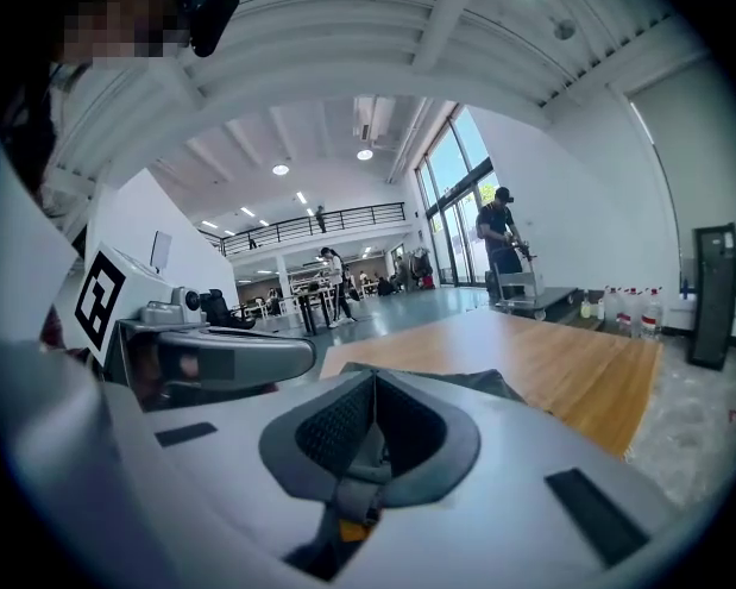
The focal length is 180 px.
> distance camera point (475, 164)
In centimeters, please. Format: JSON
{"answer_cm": 301.9}
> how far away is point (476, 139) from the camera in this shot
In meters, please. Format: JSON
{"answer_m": 2.669}
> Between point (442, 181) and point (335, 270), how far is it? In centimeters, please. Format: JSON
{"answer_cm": 408.0}
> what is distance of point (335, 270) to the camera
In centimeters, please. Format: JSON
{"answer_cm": 317.8}
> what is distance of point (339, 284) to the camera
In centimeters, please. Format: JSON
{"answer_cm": 320.3}
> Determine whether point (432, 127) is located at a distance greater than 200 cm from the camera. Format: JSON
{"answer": true}
